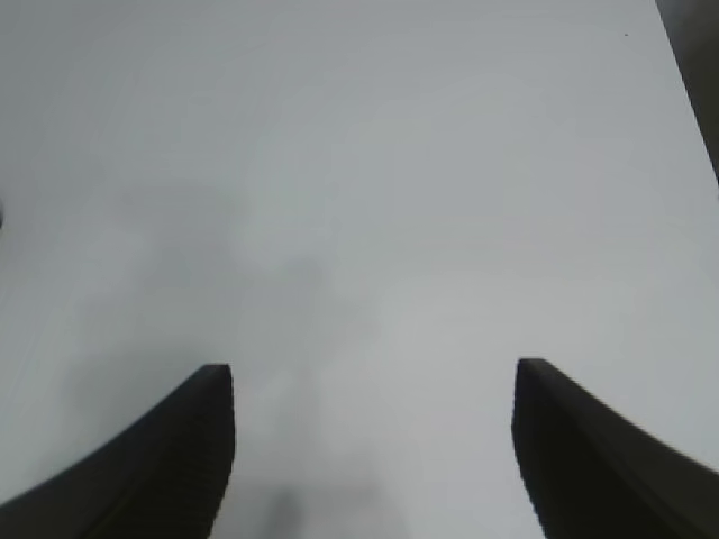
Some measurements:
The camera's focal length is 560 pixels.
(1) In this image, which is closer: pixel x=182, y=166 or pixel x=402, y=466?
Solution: Pixel x=402, y=466.
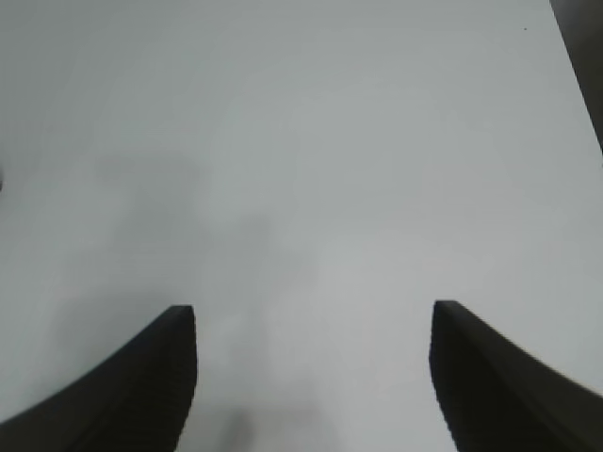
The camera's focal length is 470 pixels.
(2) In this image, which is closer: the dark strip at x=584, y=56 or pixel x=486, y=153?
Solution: Pixel x=486, y=153.
